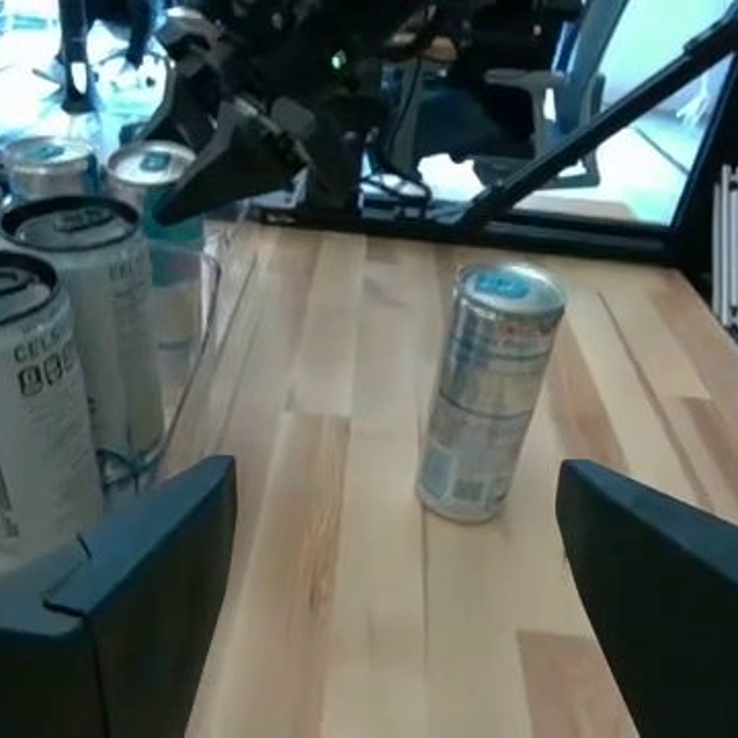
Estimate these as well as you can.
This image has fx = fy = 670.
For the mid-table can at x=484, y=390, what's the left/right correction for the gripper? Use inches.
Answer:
2.3 in right
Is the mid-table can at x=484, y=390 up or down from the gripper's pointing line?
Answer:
down
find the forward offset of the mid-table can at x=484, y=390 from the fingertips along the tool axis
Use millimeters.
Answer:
203 mm
